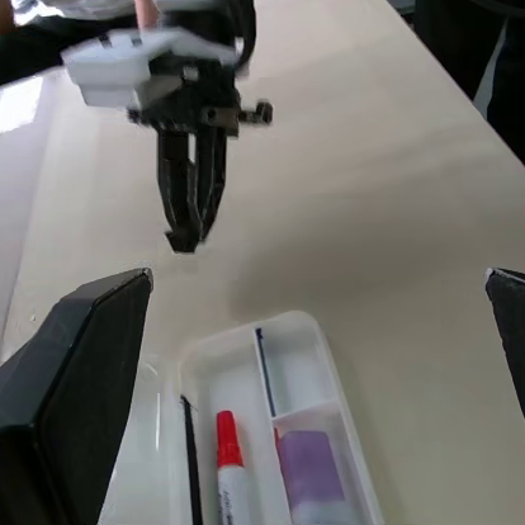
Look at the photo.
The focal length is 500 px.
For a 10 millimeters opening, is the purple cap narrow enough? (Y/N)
N
